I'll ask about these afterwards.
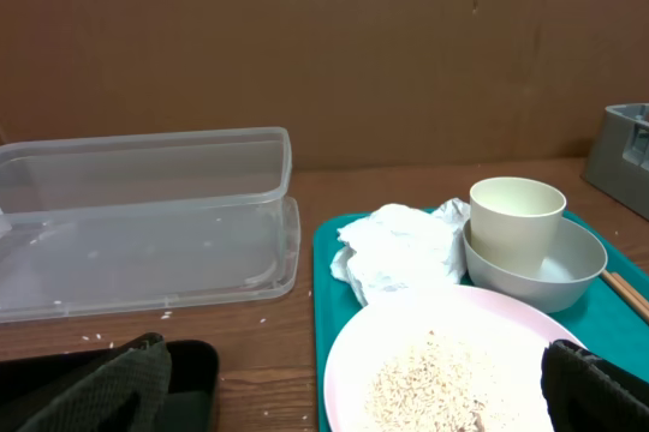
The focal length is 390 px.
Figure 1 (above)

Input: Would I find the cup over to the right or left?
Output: Right
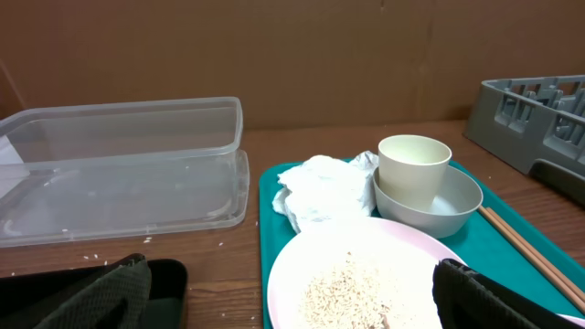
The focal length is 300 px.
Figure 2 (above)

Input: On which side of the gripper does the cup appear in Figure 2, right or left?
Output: Right
